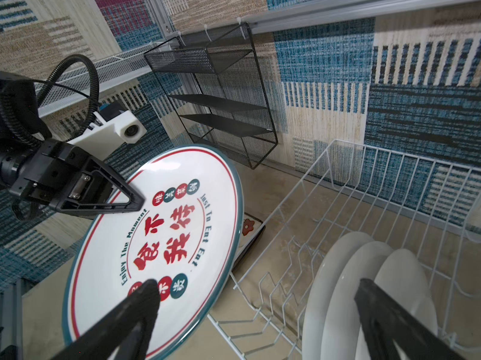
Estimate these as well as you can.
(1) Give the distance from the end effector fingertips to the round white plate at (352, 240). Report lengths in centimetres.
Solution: 20.8 centimetres in a straight line.
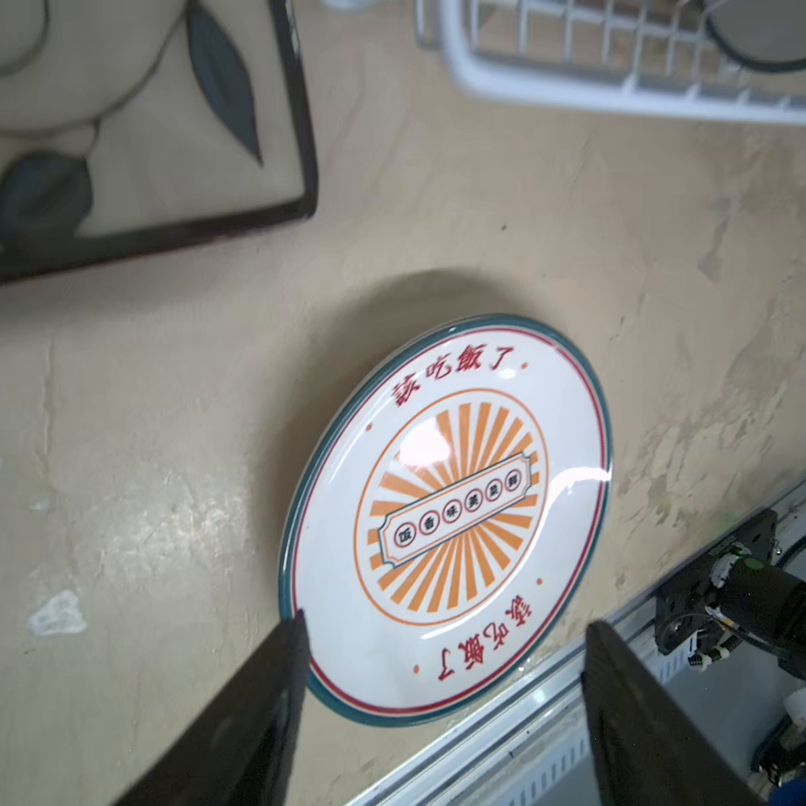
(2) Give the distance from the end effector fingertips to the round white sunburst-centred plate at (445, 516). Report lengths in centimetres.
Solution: 13.7 centimetres in a straight line.
